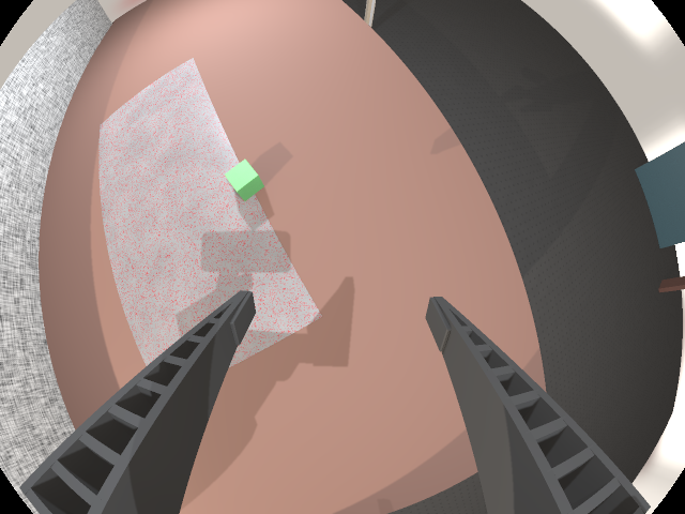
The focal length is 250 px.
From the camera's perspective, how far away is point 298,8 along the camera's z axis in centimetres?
33.1

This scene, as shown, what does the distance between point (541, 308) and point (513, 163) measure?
0.723m

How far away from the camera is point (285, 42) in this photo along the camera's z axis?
0.304 m

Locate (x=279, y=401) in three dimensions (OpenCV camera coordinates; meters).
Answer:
(-0.064, 0.146, 0.220)

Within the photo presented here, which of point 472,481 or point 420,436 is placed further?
point 472,481

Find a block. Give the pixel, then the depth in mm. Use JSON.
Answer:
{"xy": [244, 180], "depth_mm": 228}

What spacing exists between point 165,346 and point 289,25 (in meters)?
0.549

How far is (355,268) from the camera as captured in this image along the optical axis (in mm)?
247

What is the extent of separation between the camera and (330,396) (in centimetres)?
22.4

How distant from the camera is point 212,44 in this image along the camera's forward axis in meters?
0.303

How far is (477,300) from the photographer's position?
0.247 metres

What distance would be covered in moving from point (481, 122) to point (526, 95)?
26.22 inches

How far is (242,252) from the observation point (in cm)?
24.3

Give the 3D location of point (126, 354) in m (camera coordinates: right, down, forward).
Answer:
(-0.271, 0.123, 0.214)

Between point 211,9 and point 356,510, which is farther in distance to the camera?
point 211,9

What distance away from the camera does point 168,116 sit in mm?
270

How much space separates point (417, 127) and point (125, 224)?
1.321 ft
